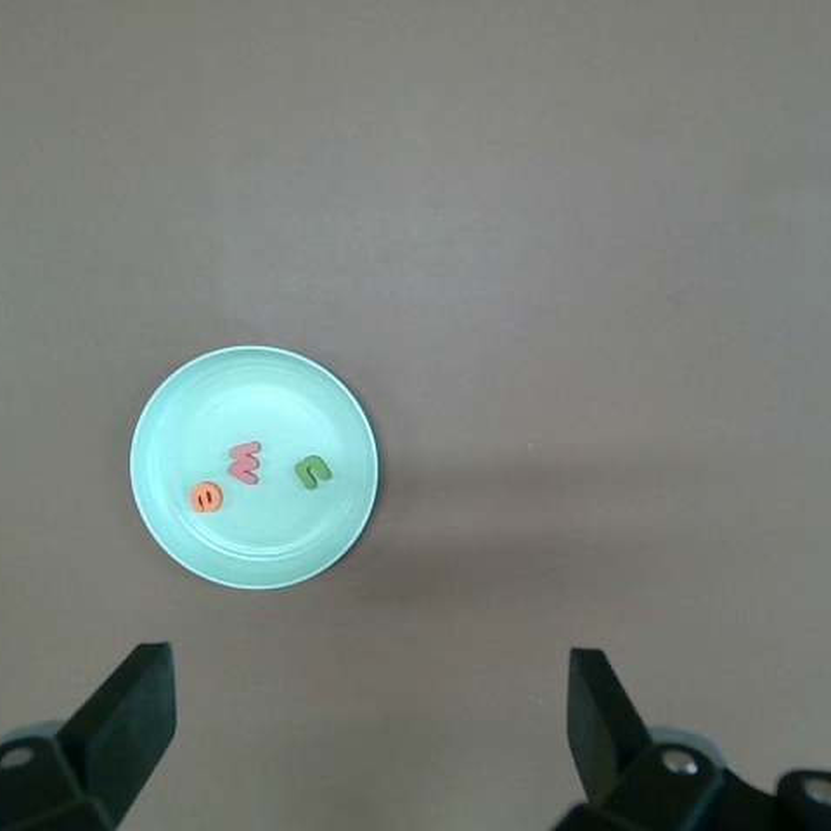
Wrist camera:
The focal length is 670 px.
object width the blue plate at pixel (253, 468) ... 19.8 cm
viewer distance to the blue plate at pixel (253, 468) ... 55.2 cm
